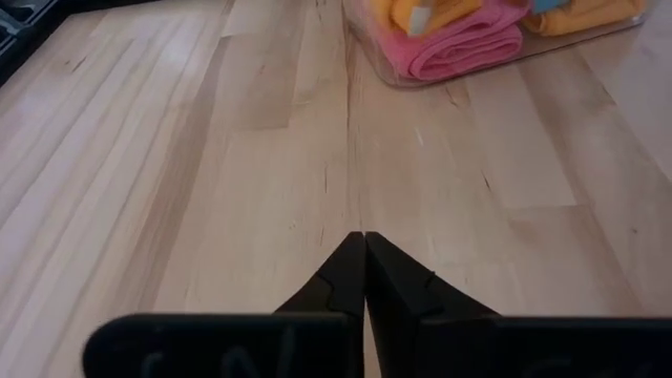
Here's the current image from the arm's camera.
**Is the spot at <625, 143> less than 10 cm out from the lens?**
no

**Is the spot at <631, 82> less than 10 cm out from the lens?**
no

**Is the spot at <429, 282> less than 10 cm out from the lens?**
yes

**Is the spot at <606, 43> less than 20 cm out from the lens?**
no

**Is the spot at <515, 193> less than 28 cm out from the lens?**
yes

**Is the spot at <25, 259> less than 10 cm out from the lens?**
no

